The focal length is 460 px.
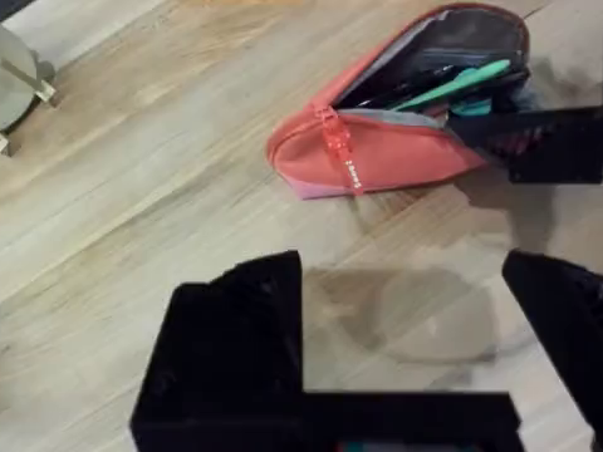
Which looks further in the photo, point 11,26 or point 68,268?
point 11,26

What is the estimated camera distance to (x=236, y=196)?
1.428ft

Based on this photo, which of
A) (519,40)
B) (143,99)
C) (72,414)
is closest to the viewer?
(519,40)

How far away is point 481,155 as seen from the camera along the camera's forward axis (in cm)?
32.6

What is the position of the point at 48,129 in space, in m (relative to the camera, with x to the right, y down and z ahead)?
(-0.258, -0.098, 0.467)

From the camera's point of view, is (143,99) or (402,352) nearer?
(402,352)

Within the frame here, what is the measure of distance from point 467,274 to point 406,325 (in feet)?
0.23

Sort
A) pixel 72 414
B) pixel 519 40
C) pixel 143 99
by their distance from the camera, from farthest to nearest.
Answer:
pixel 143 99
pixel 72 414
pixel 519 40

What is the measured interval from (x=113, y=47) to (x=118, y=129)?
0.09 meters

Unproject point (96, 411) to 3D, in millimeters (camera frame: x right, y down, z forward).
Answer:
(-187, 169, 414)

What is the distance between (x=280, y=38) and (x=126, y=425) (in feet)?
1.29

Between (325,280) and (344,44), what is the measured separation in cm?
23.2

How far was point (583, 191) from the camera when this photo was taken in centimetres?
40.5

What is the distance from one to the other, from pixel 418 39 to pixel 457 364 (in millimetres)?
268

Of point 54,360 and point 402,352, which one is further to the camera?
point 54,360

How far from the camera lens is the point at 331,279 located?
0.41m

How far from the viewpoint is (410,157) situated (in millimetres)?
366

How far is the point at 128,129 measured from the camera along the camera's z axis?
1.503 feet

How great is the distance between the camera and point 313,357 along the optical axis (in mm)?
404

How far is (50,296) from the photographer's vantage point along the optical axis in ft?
1.43

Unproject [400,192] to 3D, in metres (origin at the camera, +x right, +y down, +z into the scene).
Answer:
(0.091, -0.031, 0.421)

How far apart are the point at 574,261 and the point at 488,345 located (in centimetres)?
10.5

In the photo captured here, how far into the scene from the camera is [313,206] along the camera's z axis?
42.6cm
